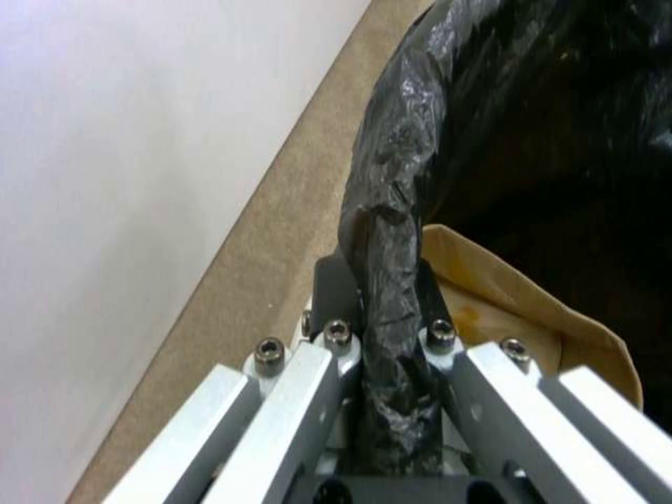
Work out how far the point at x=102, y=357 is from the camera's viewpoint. Approximately 16.8 in.
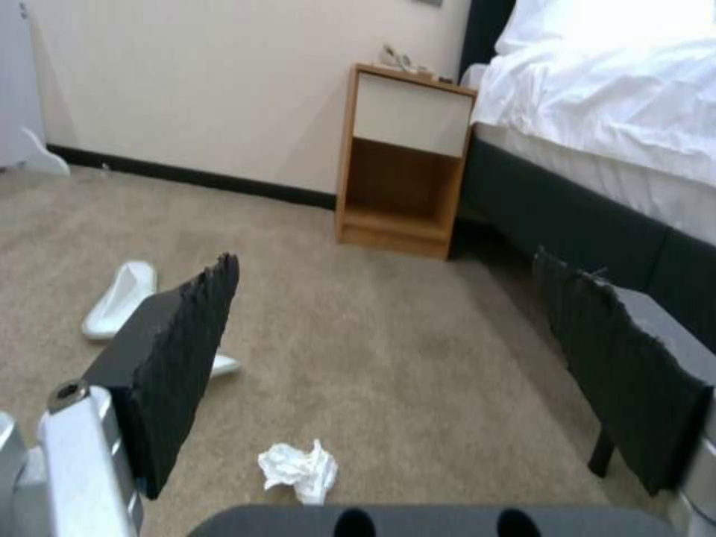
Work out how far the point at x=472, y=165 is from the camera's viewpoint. Approximately 47.3 in.
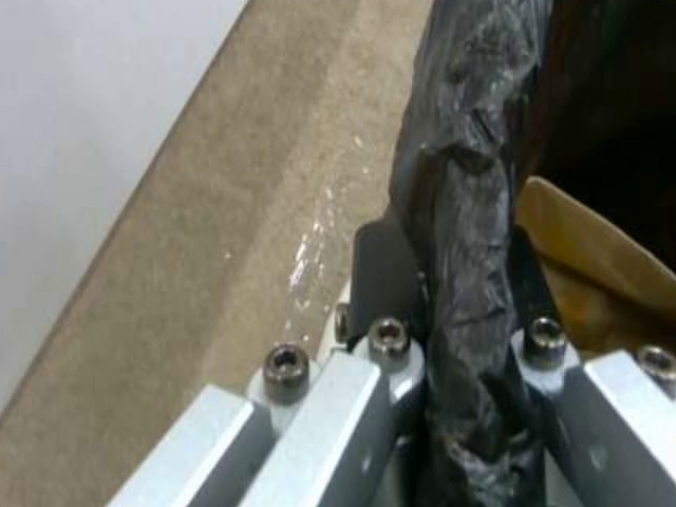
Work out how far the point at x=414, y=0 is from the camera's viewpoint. Approximately 30.1 in.
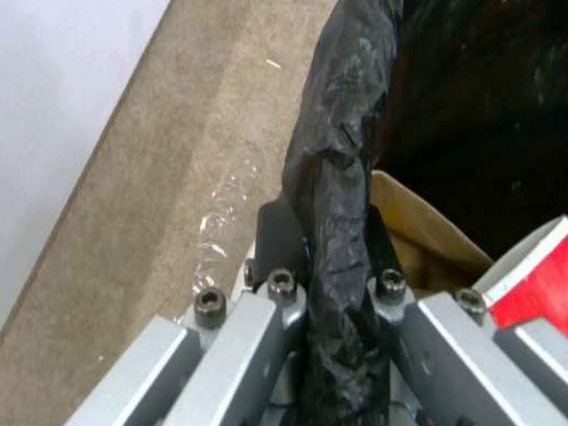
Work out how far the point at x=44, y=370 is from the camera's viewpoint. Approximately 17.1 in.
